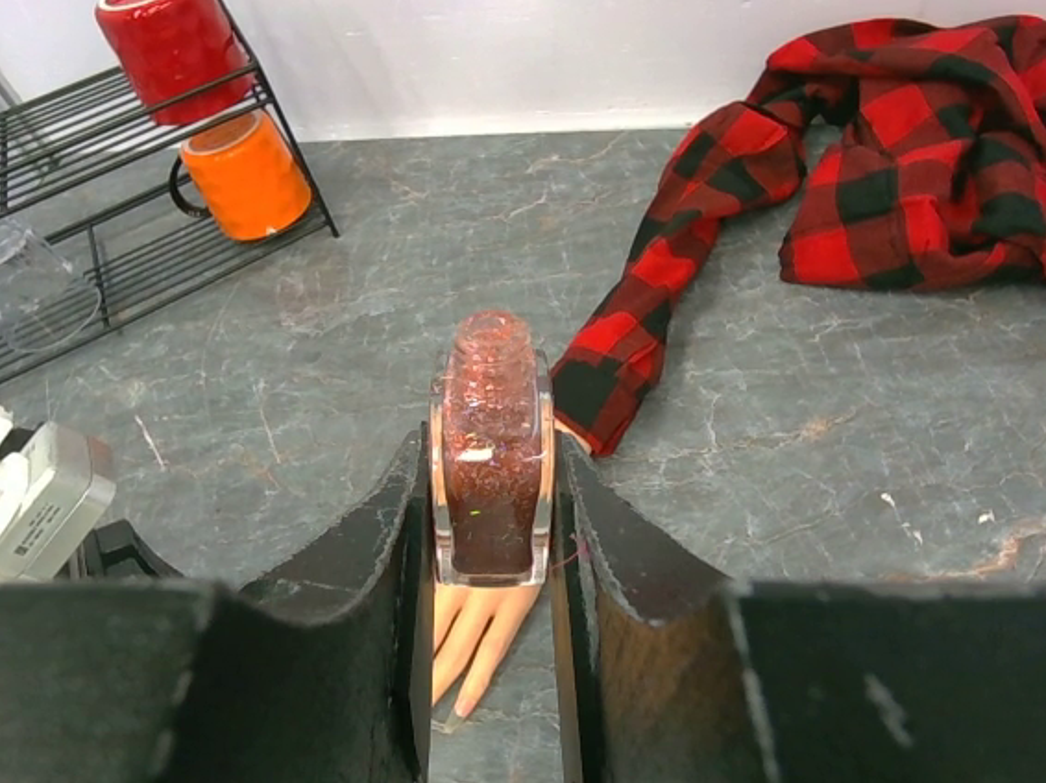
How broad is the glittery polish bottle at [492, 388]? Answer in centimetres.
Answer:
1.9
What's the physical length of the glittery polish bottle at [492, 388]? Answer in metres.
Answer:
0.048
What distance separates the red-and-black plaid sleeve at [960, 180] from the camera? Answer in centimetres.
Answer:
48.8
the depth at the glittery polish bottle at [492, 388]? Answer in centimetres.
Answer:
11.3
